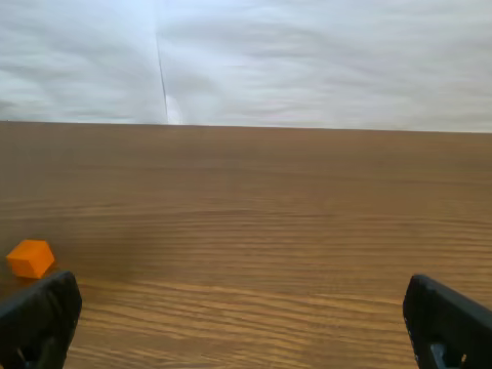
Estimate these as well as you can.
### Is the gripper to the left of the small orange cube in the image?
no

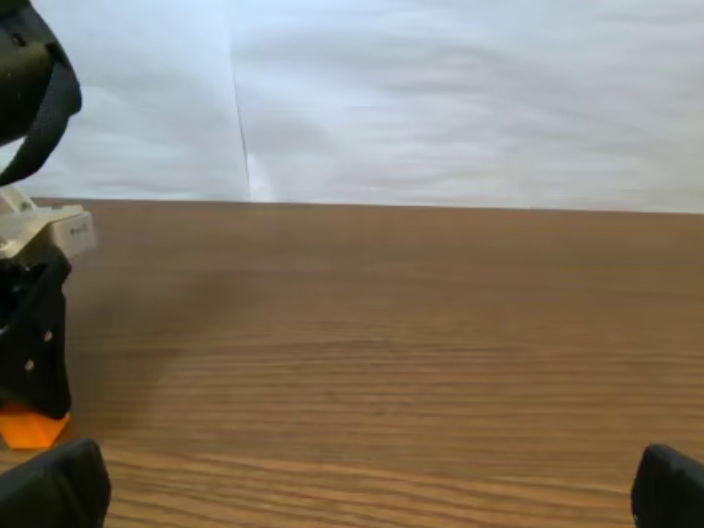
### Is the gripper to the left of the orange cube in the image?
no

